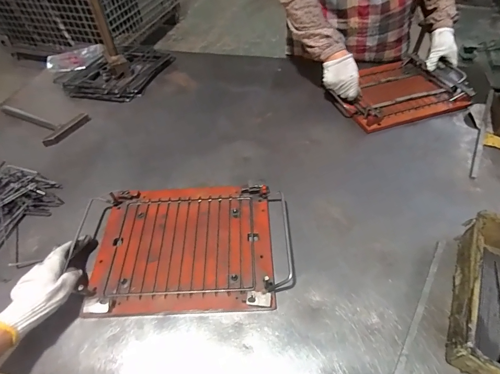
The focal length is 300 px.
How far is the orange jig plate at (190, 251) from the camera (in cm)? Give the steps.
Opposite edges: (93, 265), (273, 258)
Real span ≈ 31.8 cm
Apparent span = √((273 - 93)² + (265 - 258)²) = 180 px
Distance from the camera = focal length × real span / apparent span = 300 × 31.8 / 180 = 53.0 cm
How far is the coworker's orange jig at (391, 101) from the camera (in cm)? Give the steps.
Opposite edges: (329, 91), (472, 99)
Real span ≈ 37.7 cm
Apparent span = √((472 - 329)² + (99 - 91)²) = 143 px
Distance from the camera = focal length × real span / apparent span = 300 × 37.7 / 143 = 79.1 cm
